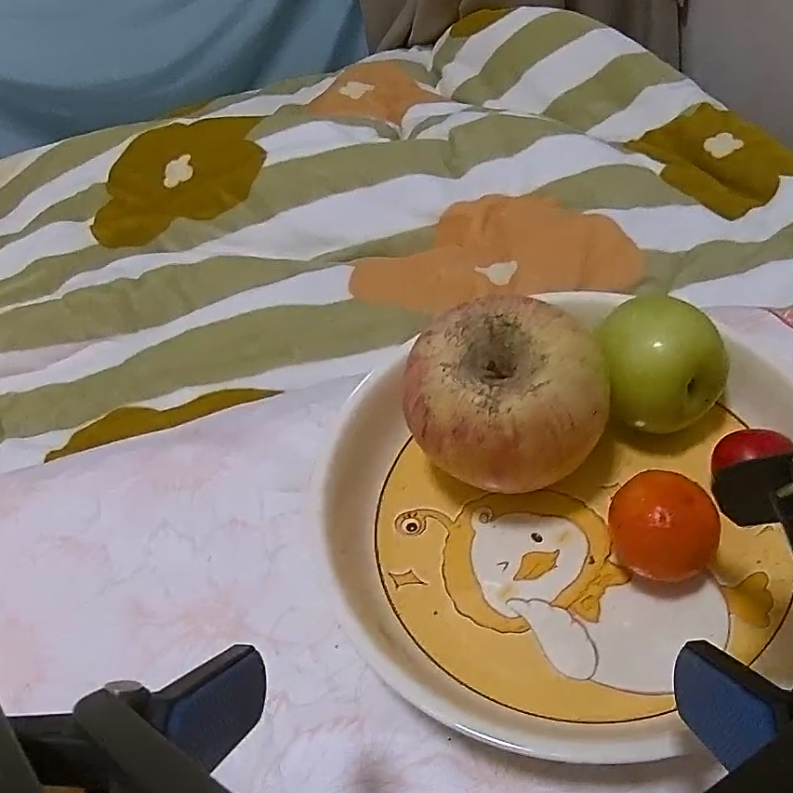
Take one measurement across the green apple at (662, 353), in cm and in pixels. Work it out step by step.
Actual size ≈ 5.4 cm
Opposite edges: (650, 295), (679, 430)
Size in pixels = √((679 − 650)² + (430 − 295)²) = 138 px
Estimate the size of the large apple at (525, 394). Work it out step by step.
Actual size ≈ 7.1 cm
Opposite edges: (402, 394), (609, 394)
Size in pixels = 609 − 402 = 207 px
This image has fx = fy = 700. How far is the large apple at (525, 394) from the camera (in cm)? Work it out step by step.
Distance = focal length × actual size / size in pixels = 700 × 7.1 / 207 = 24.0 cm
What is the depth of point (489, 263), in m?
0.655
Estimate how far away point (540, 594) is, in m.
0.242
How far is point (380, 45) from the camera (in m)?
1.071
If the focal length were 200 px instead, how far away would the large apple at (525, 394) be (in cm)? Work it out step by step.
Distance = focal length × actual size / size in pixels = 200 × 7.1 / 207 = 6.9 cm
